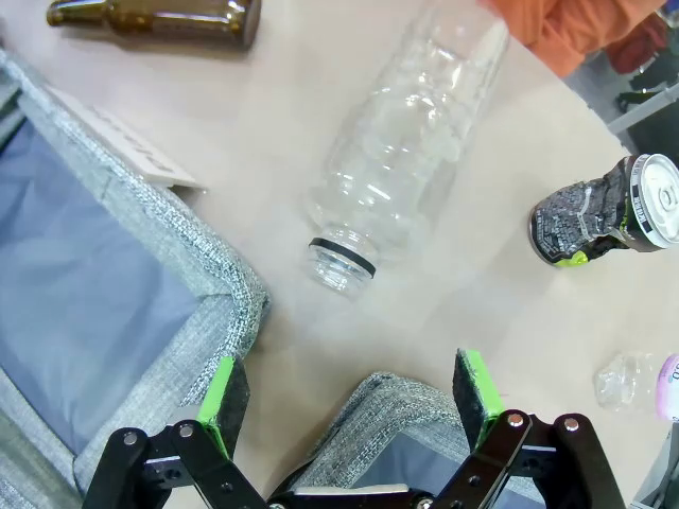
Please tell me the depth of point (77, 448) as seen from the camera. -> The depth is 20.7 cm.
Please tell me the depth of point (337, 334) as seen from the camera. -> The depth is 25.4 cm.
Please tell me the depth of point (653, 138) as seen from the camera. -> The depth is 128.6 cm.
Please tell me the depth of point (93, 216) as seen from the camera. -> The depth is 23.0 cm.
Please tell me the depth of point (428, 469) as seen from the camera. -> The depth is 24.1 cm.
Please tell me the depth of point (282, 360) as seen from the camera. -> The depth is 24.7 cm.
